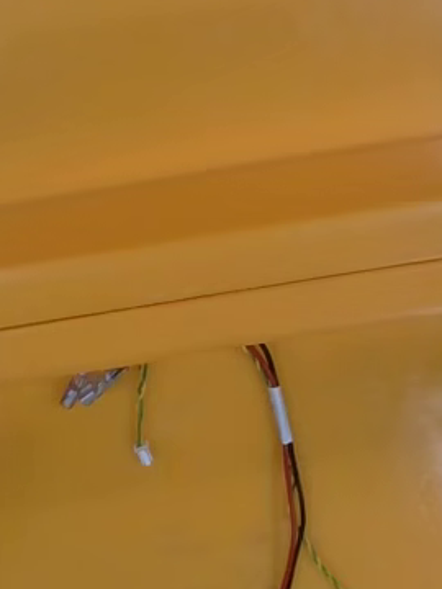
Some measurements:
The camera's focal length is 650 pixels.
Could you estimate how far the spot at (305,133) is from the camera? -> ~21.4 centimetres
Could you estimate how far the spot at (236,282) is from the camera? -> ~16.1 centimetres
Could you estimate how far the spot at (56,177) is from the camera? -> ~20.9 centimetres
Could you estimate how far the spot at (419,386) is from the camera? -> ~25.1 centimetres
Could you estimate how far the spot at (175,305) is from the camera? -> ~16.1 centimetres
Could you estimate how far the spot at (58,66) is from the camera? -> ~19.8 centimetres
